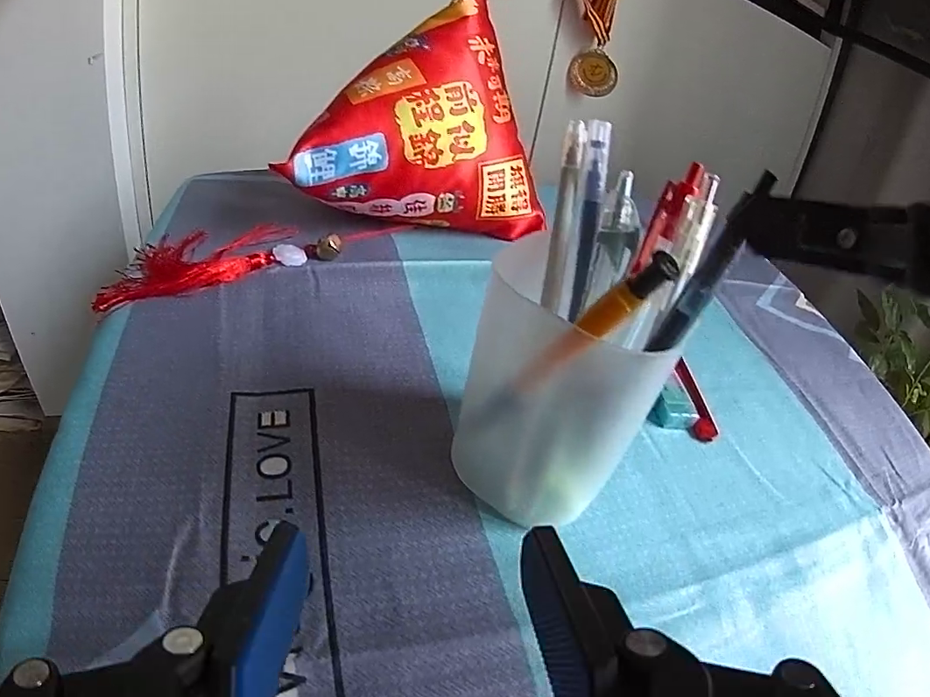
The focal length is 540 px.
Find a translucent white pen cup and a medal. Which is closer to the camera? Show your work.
Translucent white pen cup: at (558, 402), depth ≈ 16.5 cm
Medal: at (592, 73), depth ≈ 58.2 cm
Depths: 16.5 < 58.2
Answer: translucent white pen cup
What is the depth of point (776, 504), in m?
0.231
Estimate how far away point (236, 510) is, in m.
0.194
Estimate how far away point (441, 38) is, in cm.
30.2
